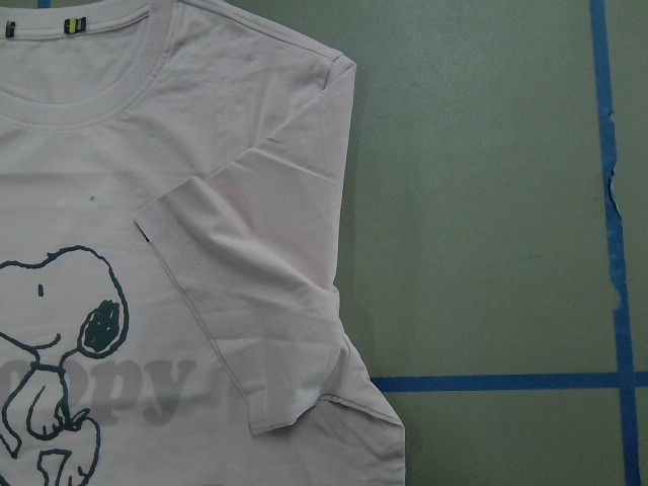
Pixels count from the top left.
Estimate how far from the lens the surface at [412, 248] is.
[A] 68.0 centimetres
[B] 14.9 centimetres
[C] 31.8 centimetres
C
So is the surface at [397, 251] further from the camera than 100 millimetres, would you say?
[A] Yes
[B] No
A
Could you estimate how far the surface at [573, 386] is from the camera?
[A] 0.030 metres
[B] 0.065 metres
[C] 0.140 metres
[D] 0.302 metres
D
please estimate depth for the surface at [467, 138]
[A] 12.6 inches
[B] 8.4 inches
A
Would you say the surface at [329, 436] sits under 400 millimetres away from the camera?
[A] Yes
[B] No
A
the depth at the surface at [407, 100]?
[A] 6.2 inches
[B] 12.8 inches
B
